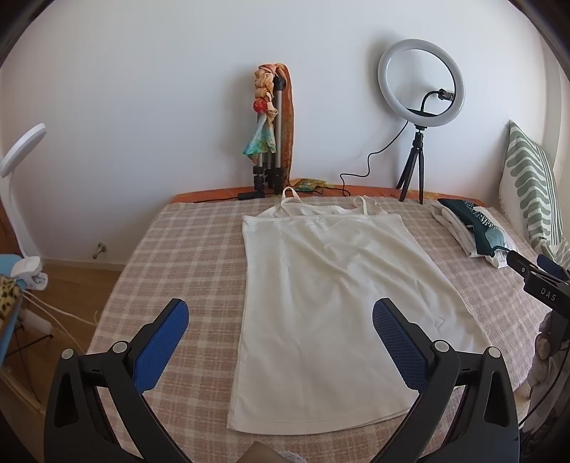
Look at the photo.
Along the viewing direction, how far away is the spot at pixel 225,302 (millimetres)? -> 304
Report the depth value at the spot at pixel 430,178. Give it in millimetres. -> 618
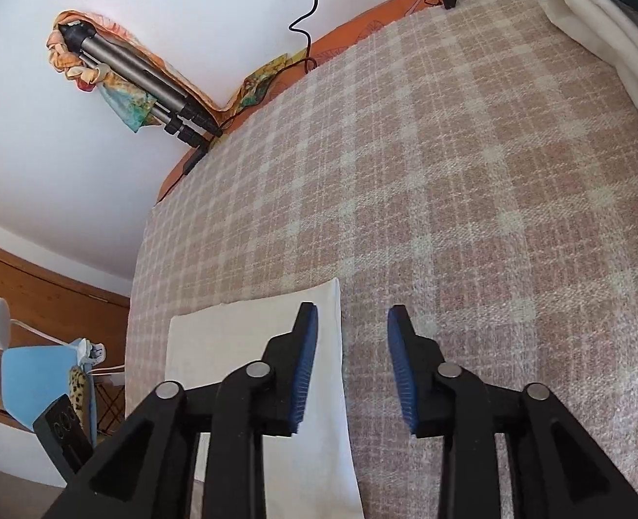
Along the viewing direction, how far away is the spot at pixel 283,14 (millimetres)? -> 280
Report the depth value at the spot at pixel 564,78. Give it in millimetres. -> 104
